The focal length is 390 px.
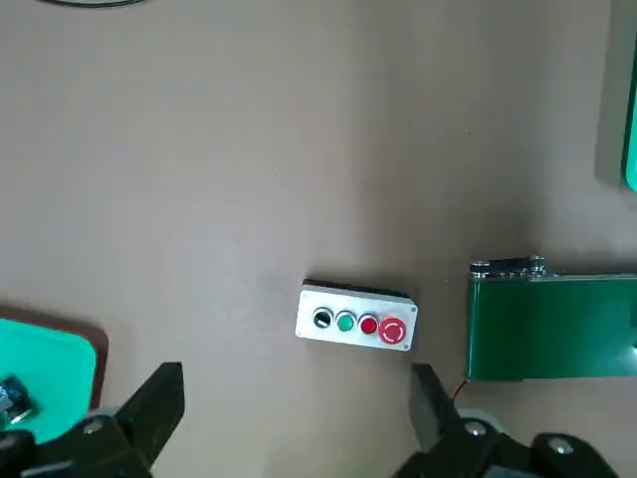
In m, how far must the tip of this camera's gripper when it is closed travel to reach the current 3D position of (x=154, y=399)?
0.058

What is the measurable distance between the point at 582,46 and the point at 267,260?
56.9cm

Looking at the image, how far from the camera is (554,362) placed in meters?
0.574

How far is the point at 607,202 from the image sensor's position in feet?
1.970

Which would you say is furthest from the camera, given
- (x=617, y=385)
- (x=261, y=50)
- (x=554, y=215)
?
(x=617, y=385)

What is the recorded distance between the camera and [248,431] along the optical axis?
2.151ft

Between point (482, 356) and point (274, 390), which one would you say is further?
point (274, 390)

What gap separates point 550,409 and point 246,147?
2.185 feet

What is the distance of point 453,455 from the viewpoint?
0.085m

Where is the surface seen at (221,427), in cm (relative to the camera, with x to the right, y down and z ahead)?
(-16.8, 31.2, 65.4)

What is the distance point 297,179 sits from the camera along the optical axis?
591mm

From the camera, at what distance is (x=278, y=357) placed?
2.084 feet

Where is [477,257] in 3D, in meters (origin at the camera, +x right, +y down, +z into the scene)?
(0.250, 0.020, 0.612)

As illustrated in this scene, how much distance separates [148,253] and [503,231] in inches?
22.03

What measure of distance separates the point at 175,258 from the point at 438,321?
43.3cm

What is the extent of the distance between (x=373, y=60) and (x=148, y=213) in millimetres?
412

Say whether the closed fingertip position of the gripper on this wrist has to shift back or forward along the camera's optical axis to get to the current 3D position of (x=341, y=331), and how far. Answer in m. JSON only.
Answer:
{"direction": "forward", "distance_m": 0.394}

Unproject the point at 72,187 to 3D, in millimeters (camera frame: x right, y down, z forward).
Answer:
(-382, -88, 590)

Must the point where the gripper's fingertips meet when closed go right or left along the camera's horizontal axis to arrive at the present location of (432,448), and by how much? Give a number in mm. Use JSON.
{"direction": "right", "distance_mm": 35}

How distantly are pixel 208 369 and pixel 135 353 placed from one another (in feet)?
0.401

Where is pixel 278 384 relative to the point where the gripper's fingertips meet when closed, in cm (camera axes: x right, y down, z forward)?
(-6.2, 18.4, 48.7)

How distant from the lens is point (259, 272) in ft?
2.012

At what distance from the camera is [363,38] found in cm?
56.0

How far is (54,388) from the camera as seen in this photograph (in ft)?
2.076

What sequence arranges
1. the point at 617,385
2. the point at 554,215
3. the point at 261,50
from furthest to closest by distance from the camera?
the point at 617,385 > the point at 554,215 > the point at 261,50

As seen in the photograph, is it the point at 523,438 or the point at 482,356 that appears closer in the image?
the point at 482,356

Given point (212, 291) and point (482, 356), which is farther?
point (212, 291)
